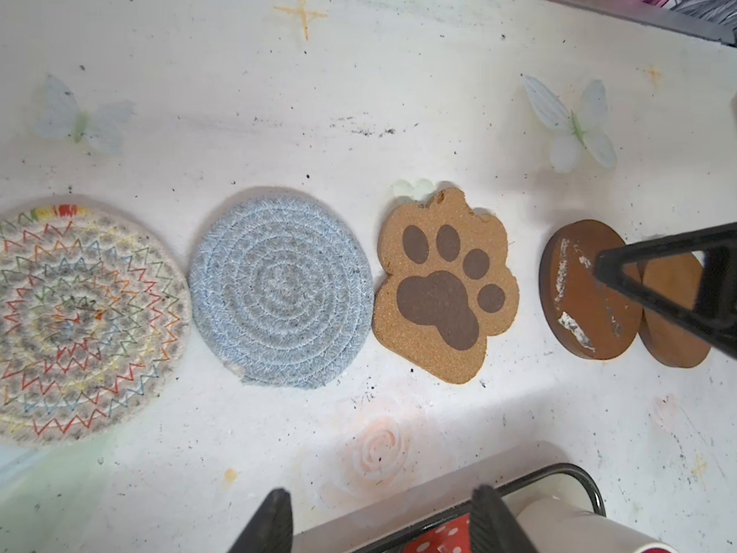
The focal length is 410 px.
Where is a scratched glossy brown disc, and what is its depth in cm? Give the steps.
Pixel: (591, 316)
Opposite edges: (569, 224), (606, 359)
Span in pixels = sqrt((606 - 569)^2 + (359 - 224)^2) = 140 px
Real span: about 10.7 cm
Depth = focal length * real span / span in pixels = 410 * 10.7 / 140 = 31.3 cm
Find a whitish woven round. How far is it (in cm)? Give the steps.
Pixel: (50, 314)
Opposite edges: (14, 215), (85, 435)
Span in pixels = sqrt((85 - 14)^2 + (435 - 215)^2) = 231 px
Real span: about 10.1 cm
Depth = focal length * real span / span in pixels = 410 * 10.1 / 231 = 17.9 cm
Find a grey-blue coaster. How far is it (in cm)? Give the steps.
Pixel: (282, 281)
Opposite edges: (214, 223), (351, 360)
Span in pixels = sqrt((351 - 214)^2 + (360 - 223)^2) = 194 px
Real span: about 10.7 cm
Depth = focal length * real span / span in pixels = 410 * 10.7 / 194 = 22.6 cm
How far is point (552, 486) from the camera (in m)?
0.292
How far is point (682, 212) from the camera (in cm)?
42.4
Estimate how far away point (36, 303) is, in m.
0.189
